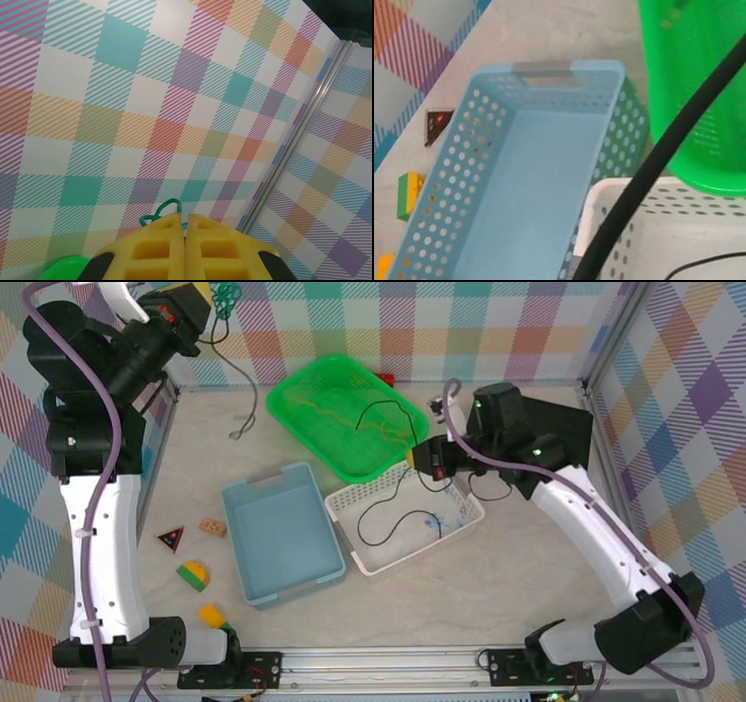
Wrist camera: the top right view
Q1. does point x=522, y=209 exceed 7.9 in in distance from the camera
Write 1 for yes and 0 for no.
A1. 1

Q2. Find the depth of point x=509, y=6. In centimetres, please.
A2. 69 cm

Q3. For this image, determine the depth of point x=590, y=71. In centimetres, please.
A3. 42 cm

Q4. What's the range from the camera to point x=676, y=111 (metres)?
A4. 0.34 m

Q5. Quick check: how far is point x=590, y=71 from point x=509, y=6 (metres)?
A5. 0.32 m

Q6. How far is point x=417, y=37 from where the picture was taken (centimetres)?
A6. 73 cm

